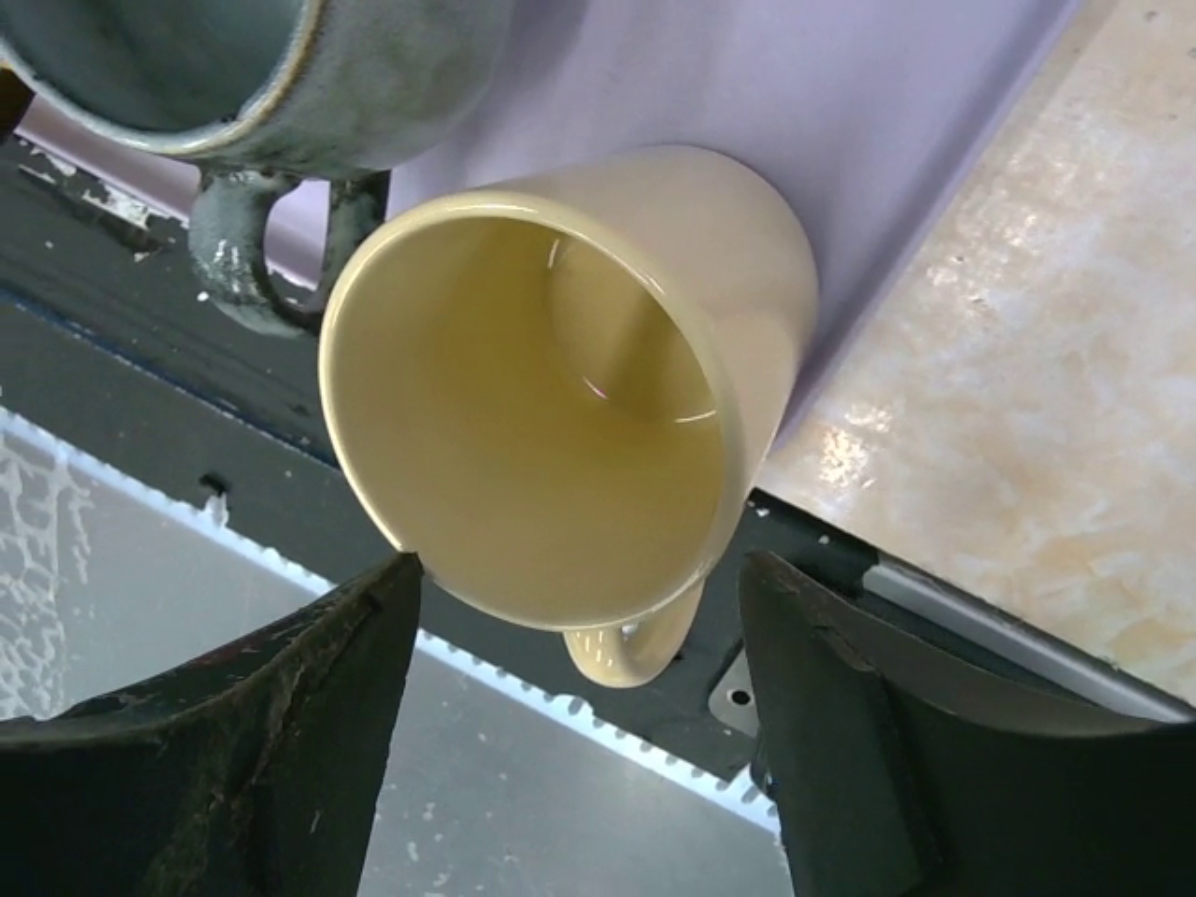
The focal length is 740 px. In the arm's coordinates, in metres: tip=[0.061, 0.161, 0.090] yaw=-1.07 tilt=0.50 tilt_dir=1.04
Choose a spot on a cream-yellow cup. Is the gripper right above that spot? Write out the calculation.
Cream-yellow cup: at (563, 350)
Spot straight below the gripper: (654, 413)
Offset right in the picture ≈ -0.029 m
Offset up in the picture ≈ 0.016 m
Picture right, in the arm's axes = (cos(yaw), sin(yaw)) = (cos(-1.07), sin(-1.07)) = (0.480, -0.877)
Picture up, in the arm's axes = (-sin(yaw), cos(yaw)) = (0.877, 0.480)
Move = offset right × picture right + offset up × picture up = -0.029 × (0.480, -0.877) + 0.016 × (0.877, 0.480) = (0.000, 0.033) m
New position = tip + move = (0.061, 0.161) + (0.000, 0.033) = (0.061, 0.194) m
Distance to move = √(0.000² + 0.033²) = 0.033 m
Lined up (within 0.02 m)? 0.033 ≥ 0.02, so no
